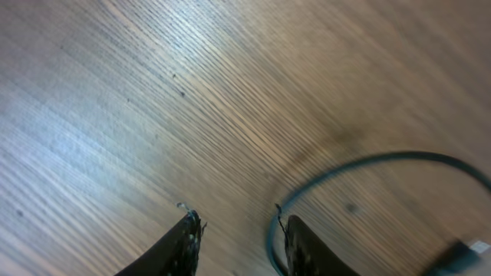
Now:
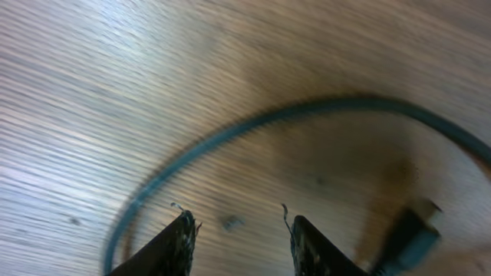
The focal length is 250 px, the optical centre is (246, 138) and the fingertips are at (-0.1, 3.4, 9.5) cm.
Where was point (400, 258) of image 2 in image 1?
[451, 265]
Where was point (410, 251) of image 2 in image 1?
[458, 261]
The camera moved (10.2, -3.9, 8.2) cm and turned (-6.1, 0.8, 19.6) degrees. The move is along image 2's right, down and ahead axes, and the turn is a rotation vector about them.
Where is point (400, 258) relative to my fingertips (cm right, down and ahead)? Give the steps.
In image 1: (451, 265)
Lens distortion: small
Without the rotation = (451, 265) rotated by (6.1, -0.8, -19.6) degrees = (464, 162)
Parallax in y = 162 − 258 = -96 px
Pixels from centre = 162 − 138 = 24 px
Depth = (focal length × move down − pixels from centre × move ahead) / parallax = (250 × (-3.9) − 24 × 8.2) / (-96) = (-975 − 196.8) / (-96) = -1171.8 / (-96) = 12.2 cm
Right of the camera ≈ 7.7 cm
Down from the camera ≈ 6.0 cm
From the fingertips = (right, down, depth) − fingertips = (7.7, 6.0, 12.2) − (-0.1, 3.4, 9.5) = (7.8, 2.6, 2.7) cm
Between the fingers? no
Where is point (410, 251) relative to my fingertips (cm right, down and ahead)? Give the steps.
In image 1: (458, 261)
Lens distortion: small
Without the rotation = (458, 261) rotated by (6.1, -0.8, -19.6) degrees = (469, 156)
Parallax in y = 156 − 251 = -95 px
Pixels from centre = 156 − 138 = 18 px
Depth = (focal length × move down − pixels from centre × move ahead) / parallax = (250 × (-3.9) − 18 × 8.2) / (-95) = (-975 − 147.6) / (-95) = -1122.6 / (-95) = 11.8 cm
Right of the camera ≈ 7.9 cm
Down from the camera ≈ 5.4 cm
From the fingertips = (right, down, depth) − fingertips = (7.9, 5.4, 11.8) − (-0.1, 3.4, 9.5) = (8.0, 2.0, 2.3) cm
Between the fingers? no
